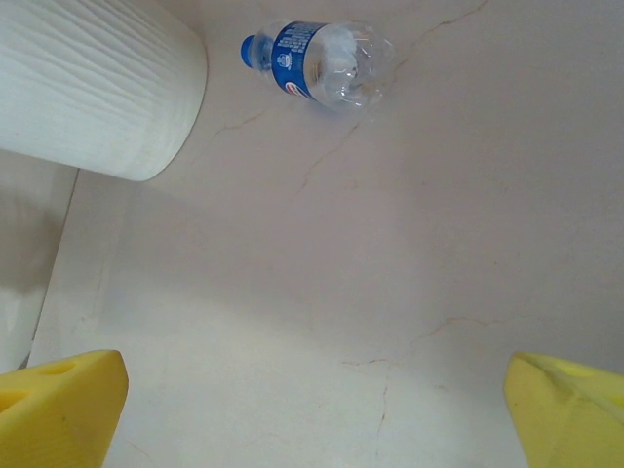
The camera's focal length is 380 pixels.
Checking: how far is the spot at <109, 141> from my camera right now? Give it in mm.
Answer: 415 mm.
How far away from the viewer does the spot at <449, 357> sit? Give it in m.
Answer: It's roughly 0.226 m from the lens.
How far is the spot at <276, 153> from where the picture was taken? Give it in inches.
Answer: Roughly 14.2 in from the viewpoint.
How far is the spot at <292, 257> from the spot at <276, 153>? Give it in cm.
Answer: The distance is about 10.5 cm.
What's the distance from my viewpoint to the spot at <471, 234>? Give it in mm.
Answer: About 233 mm from the camera.
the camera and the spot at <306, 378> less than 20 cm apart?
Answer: Nope
